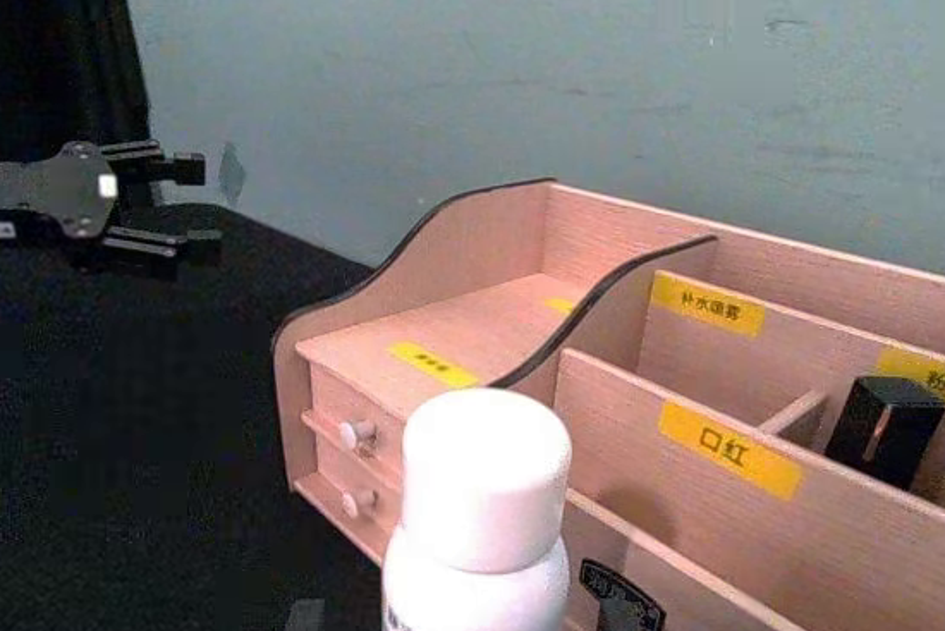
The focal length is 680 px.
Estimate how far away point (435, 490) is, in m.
0.135
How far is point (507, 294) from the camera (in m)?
0.379
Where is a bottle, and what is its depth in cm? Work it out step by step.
Pixel: (475, 569)
Edges: (384, 576), (568, 579)
Size in the image = √((568 − 384)² + (579 − 576)²) = 184 px
Actual size ≈ 4.1 cm
Distance = focal length × actual size ÷ size in the image = 680 × 4.1 ÷ 184 = 15.2 cm
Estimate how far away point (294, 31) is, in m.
0.637
